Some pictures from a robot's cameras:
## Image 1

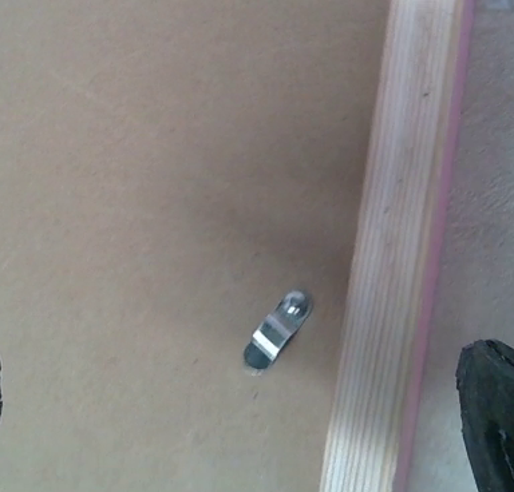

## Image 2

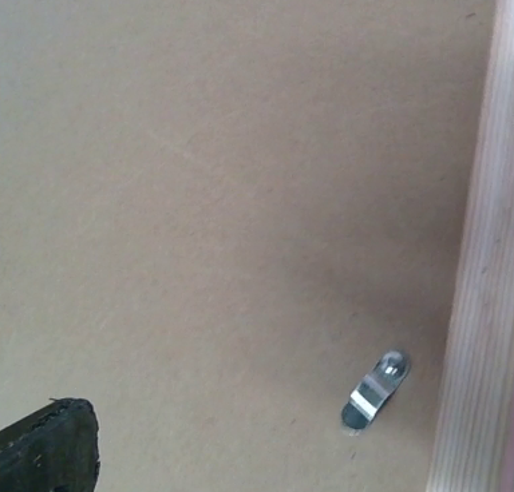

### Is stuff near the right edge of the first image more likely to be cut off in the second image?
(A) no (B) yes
B

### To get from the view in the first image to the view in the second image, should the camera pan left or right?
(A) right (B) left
B

